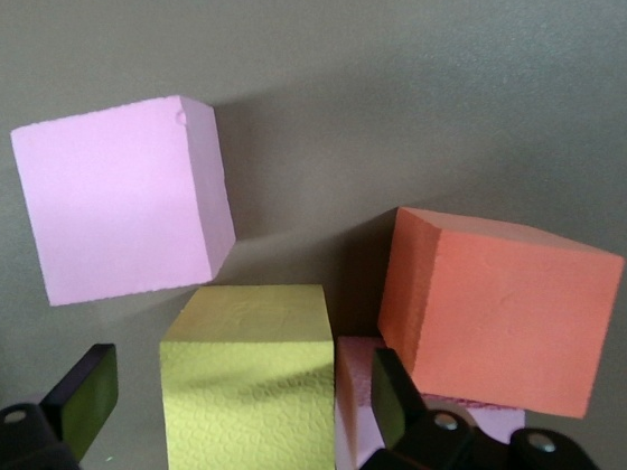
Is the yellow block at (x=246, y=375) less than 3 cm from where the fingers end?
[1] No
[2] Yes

2

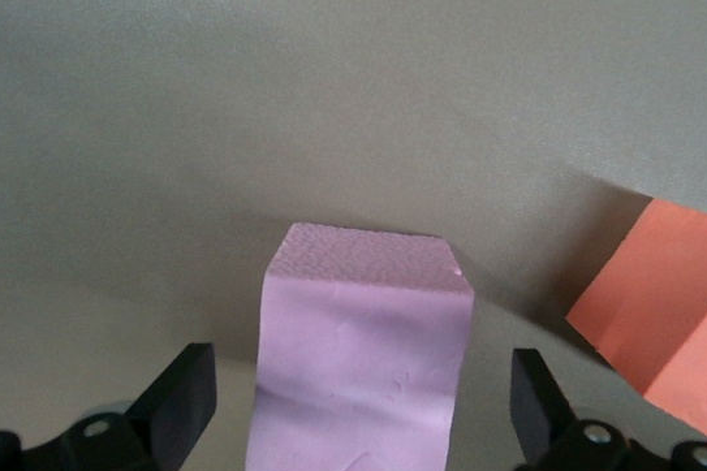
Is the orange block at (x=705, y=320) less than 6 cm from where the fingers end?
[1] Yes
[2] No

2

